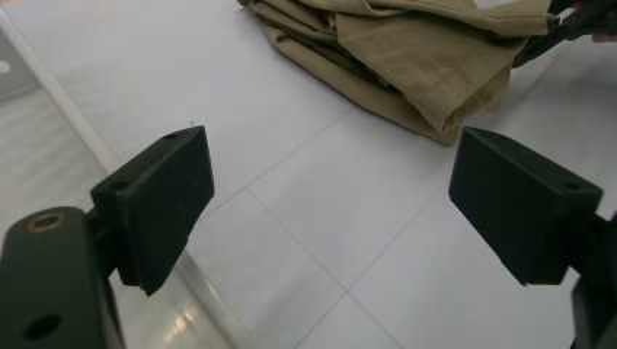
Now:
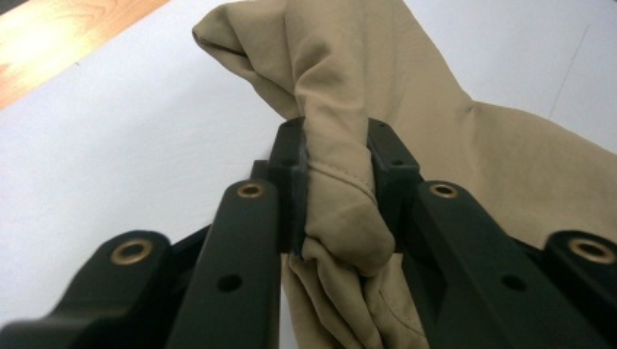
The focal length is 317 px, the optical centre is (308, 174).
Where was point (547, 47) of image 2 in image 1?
out of view
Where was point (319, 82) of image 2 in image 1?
out of view
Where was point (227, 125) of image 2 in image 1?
out of view
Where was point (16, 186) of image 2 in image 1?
out of view
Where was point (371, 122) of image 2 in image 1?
out of view
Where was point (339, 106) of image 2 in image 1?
out of view
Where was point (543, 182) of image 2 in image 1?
out of view
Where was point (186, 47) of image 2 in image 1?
out of view
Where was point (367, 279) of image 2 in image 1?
out of view
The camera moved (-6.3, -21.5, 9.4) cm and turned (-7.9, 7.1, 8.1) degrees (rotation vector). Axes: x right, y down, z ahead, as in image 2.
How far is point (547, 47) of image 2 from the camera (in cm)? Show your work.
Match in image 1: out of view, so can't triangulate
Estimated depth: about 28.7 cm
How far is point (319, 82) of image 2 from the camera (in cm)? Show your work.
Match in image 1: out of view, so can't triangulate
Estimated depth: about 10.9 cm
